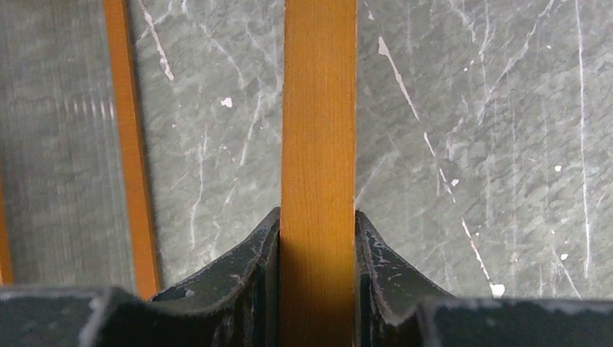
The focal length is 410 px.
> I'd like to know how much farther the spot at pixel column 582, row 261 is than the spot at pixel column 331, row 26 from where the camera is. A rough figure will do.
roughly 31 cm
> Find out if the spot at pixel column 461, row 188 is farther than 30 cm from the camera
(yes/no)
yes
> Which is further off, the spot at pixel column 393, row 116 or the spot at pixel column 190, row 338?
the spot at pixel column 393, row 116
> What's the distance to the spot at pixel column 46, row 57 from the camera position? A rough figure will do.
roughly 47 cm
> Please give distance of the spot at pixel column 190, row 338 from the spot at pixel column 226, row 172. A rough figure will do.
roughly 41 cm
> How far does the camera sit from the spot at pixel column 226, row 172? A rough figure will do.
roughly 46 cm
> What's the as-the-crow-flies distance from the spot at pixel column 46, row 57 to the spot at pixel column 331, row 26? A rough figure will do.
roughly 47 cm
